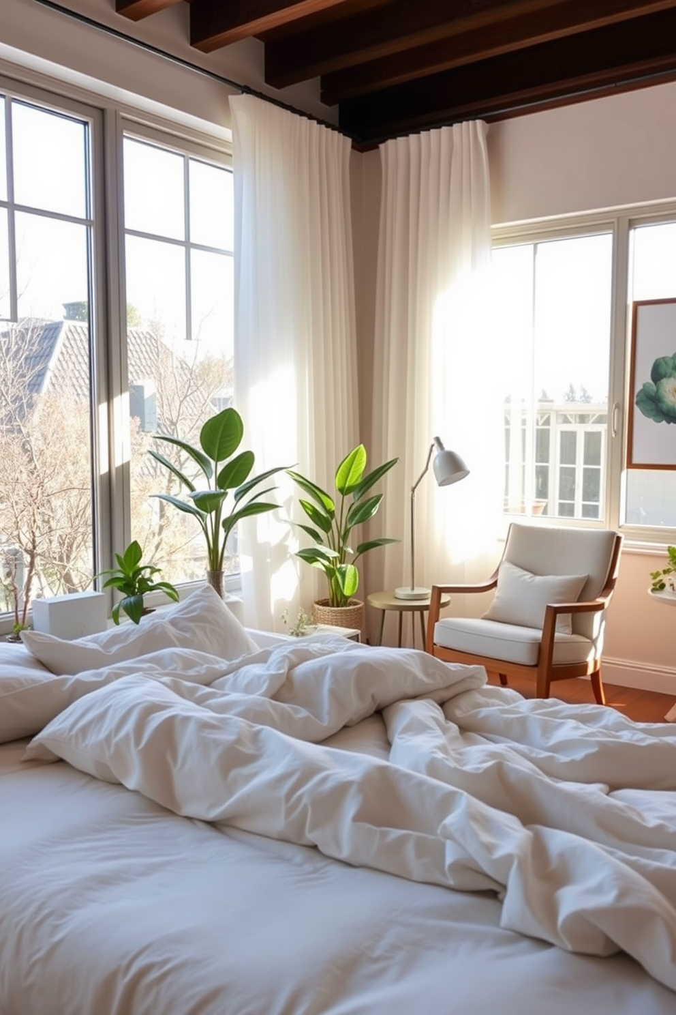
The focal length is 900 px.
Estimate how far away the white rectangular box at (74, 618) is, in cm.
328.9
